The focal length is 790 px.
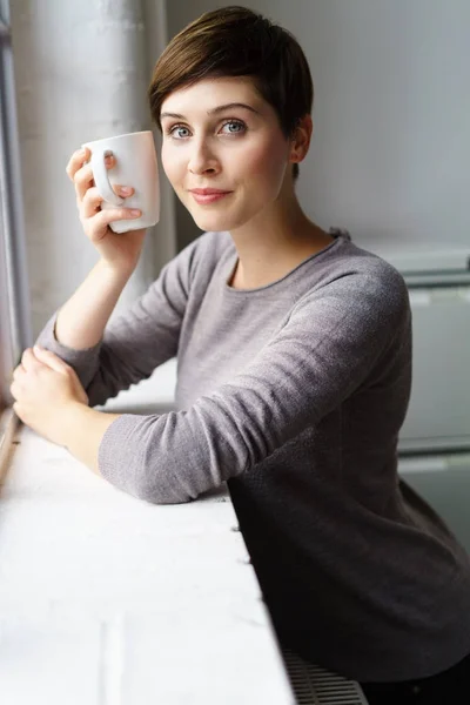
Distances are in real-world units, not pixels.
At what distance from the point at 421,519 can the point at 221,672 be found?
60cm

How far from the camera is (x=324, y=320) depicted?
81 centimetres

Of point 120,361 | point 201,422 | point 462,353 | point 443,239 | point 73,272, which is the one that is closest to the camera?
point 201,422

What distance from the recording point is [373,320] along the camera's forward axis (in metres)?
0.82

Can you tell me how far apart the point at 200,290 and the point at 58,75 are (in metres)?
0.46

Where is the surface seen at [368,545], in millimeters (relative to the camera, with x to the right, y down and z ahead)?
(160, 232, 944)

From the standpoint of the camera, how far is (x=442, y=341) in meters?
1.59

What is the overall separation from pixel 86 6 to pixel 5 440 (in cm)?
72

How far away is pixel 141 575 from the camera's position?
0.65 m

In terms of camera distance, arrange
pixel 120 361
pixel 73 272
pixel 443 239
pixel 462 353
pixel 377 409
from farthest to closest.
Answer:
pixel 443 239, pixel 462 353, pixel 73 272, pixel 120 361, pixel 377 409

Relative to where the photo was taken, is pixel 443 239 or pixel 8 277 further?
pixel 443 239

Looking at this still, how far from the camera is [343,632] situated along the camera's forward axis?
37.7 inches

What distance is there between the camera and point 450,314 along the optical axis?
1576 millimetres

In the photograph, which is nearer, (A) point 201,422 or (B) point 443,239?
(A) point 201,422

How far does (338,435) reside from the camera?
917 millimetres

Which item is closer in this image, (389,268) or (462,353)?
(389,268)

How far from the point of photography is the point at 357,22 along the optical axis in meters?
1.75

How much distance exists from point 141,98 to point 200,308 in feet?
1.42

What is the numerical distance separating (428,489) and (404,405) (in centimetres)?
72

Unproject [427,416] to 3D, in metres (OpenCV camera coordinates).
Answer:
(0.40, 0.13, 1.62)

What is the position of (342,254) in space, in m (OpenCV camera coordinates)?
(0.13, -0.12, 0.93)

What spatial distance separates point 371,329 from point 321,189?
3.49 feet

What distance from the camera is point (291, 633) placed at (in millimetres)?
971
